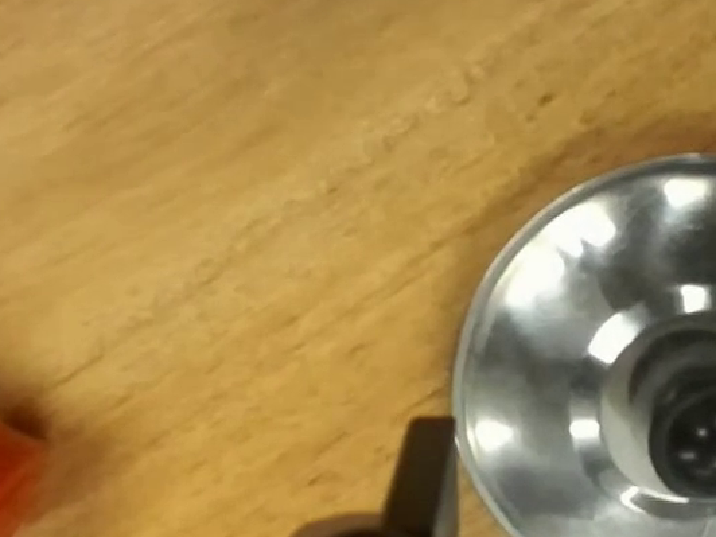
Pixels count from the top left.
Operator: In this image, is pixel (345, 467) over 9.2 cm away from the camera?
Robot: Yes.
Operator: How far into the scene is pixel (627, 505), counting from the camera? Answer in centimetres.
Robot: ~19.1 cm.
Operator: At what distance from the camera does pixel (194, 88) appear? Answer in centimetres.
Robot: ~19.5 cm.
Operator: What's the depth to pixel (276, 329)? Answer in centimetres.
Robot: ~20.5 cm.
